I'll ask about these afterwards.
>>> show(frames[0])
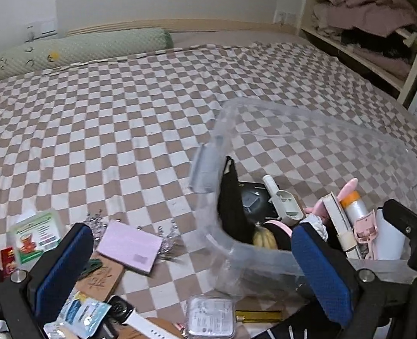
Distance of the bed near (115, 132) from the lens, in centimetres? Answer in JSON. {"estimate_cm": 55}
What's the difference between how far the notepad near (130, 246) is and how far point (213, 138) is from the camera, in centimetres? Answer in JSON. {"estimate_cm": 6}
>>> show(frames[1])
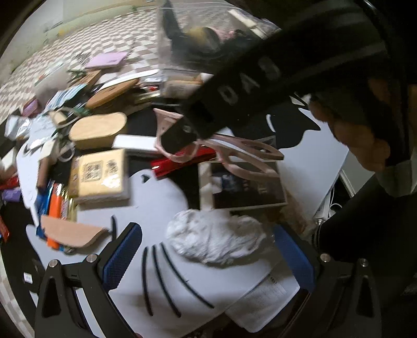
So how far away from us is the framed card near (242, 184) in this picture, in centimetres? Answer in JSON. {"estimate_cm": 17}
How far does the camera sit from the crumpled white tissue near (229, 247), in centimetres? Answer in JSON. {"estimate_cm": 13}
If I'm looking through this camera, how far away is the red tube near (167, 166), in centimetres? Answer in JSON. {"estimate_cm": 18}
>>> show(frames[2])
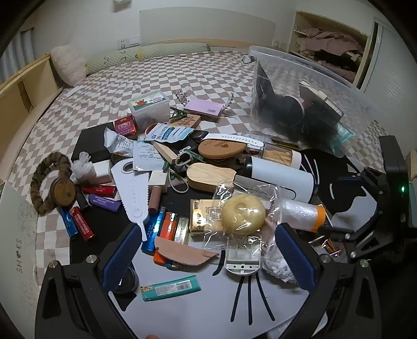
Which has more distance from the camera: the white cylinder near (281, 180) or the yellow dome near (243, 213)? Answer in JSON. {"estimate": "white cylinder"}
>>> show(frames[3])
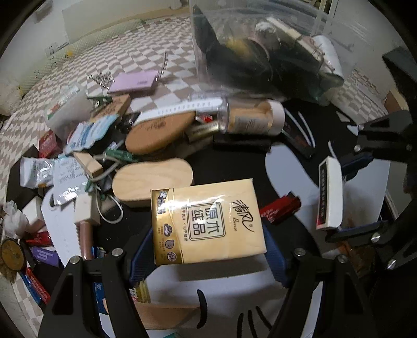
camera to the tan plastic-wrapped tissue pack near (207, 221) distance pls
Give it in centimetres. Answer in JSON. {"estimate_cm": 10}
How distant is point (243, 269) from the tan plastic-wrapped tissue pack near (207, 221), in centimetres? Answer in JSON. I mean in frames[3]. {"estimate_cm": 8}
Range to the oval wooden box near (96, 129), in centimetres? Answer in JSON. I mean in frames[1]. {"estimate_cm": 16}
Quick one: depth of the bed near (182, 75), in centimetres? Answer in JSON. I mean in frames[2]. {"estimate_cm": 60}
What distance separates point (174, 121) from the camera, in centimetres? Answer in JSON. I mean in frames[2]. {"estimate_cm": 38}
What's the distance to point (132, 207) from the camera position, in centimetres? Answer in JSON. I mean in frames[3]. {"estimate_cm": 16}
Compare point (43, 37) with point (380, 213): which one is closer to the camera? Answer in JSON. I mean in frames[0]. {"estimate": "point (380, 213)"}
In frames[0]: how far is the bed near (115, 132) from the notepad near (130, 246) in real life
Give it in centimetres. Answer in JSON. {"estimate_cm": 31}
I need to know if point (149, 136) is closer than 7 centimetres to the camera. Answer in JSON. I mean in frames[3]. {"estimate": false}
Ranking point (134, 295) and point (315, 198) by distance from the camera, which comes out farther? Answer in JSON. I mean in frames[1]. {"estimate": "point (315, 198)"}
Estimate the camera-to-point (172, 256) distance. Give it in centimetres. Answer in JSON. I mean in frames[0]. {"estimate_cm": 38}
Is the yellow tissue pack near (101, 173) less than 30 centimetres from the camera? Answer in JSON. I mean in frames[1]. {"estimate": true}
